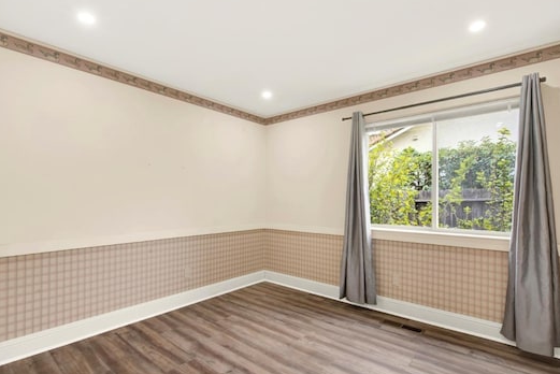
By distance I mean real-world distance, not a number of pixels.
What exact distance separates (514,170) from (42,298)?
4.26 meters

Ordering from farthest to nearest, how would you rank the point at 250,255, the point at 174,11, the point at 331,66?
the point at 250,255 > the point at 331,66 > the point at 174,11

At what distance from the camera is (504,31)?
7.32ft

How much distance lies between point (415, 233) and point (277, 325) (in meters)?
1.73

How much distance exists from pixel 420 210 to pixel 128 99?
331 centimetres

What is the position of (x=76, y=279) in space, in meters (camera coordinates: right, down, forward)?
(-1.85, 0.85, 2.61)

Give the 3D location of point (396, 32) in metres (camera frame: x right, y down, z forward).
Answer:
(0.90, -1.19, 2.27)

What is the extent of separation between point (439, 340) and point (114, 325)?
10.1 feet

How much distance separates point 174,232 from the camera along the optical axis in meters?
3.34

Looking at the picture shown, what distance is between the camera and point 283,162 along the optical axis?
4.33 metres

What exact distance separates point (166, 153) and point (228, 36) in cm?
152

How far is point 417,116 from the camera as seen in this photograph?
3.14m

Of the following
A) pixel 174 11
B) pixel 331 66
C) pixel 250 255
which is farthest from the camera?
pixel 250 255

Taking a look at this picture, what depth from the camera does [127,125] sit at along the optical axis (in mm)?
2986

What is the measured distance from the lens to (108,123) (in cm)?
285

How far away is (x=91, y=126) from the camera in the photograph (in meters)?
2.74

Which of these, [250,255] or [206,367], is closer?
[206,367]

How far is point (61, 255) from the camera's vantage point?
2538 millimetres

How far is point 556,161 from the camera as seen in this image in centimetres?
235

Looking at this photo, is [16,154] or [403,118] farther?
[403,118]

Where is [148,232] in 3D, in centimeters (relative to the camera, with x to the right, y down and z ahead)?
(-141, 50, 311)

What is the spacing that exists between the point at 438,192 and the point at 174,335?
299 cm

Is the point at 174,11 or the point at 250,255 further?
the point at 250,255
